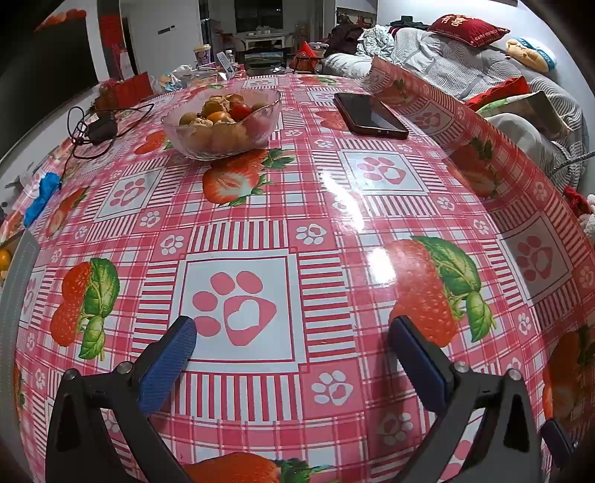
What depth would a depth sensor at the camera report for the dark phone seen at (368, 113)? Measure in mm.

256mm

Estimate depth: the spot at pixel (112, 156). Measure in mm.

242mm

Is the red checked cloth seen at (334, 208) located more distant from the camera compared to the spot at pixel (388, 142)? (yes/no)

No

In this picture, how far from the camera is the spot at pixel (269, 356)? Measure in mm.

103mm

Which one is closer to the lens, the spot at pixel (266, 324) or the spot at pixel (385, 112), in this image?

The spot at pixel (266, 324)

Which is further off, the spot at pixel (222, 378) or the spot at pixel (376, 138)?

The spot at pixel (376, 138)

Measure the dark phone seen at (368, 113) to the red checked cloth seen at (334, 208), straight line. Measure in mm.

198mm

